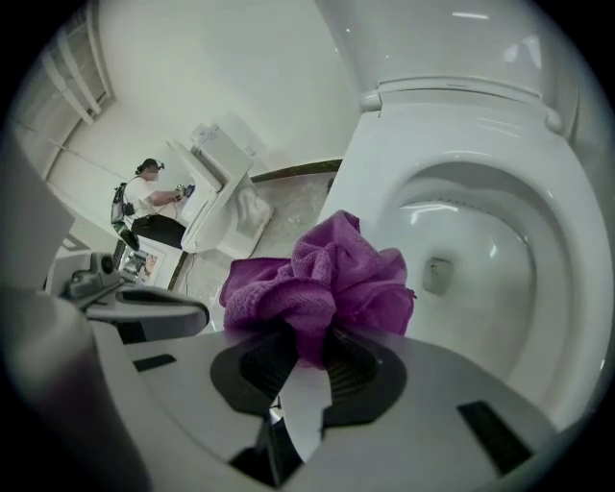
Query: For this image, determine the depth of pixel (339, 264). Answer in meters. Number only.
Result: 0.104
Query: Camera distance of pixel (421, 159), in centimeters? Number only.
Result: 13.7
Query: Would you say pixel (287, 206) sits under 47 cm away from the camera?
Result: no
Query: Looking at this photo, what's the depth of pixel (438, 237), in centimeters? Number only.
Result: 26.7
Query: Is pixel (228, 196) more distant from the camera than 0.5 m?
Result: yes
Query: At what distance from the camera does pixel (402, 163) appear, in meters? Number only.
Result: 0.144
